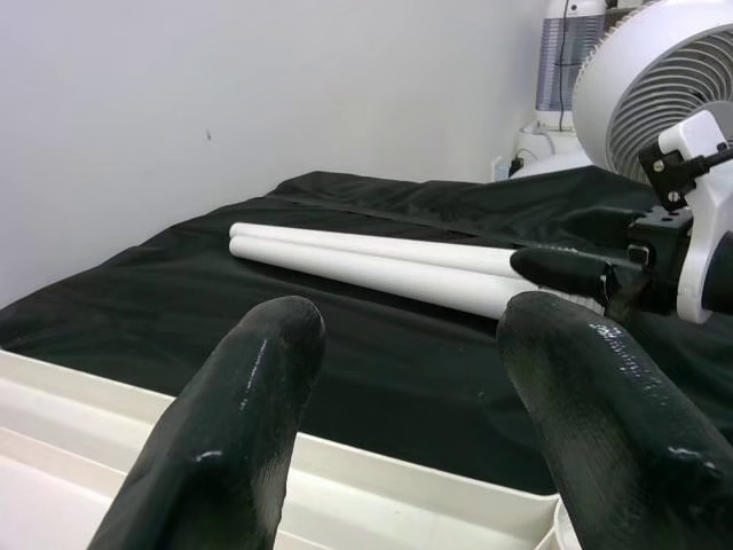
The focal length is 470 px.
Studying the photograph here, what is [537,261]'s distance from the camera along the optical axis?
12.54 inches

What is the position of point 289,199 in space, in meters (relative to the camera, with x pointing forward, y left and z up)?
(0.603, 0.108, 0.094)

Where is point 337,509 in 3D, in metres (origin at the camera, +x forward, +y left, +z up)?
(0.223, 0.017, -0.112)

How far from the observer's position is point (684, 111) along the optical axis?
0.576 meters

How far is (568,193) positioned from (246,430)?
510mm

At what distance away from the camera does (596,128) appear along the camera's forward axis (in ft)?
2.196

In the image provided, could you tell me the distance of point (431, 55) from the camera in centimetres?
85.0

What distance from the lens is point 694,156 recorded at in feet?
0.852

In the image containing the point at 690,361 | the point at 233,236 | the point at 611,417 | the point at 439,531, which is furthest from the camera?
the point at 233,236

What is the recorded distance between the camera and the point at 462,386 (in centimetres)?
29.1

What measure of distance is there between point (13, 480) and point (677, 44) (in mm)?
712

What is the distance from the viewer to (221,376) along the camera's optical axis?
0.067 meters

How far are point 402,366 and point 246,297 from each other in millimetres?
161

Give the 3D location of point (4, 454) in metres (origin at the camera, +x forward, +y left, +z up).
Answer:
(0.254, 0.200, -0.098)

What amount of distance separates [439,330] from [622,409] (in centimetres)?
28.5

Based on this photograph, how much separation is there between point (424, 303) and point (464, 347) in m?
0.070

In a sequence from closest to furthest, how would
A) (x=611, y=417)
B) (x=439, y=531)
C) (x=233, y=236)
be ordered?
(x=611, y=417) → (x=439, y=531) → (x=233, y=236)

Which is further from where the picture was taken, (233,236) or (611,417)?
(233,236)

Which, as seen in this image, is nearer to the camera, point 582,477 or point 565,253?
point 582,477

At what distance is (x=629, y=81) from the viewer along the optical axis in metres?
0.595

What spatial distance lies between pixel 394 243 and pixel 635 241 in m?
0.191

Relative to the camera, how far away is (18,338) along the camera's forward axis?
37.2cm

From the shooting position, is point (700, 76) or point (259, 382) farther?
point (700, 76)
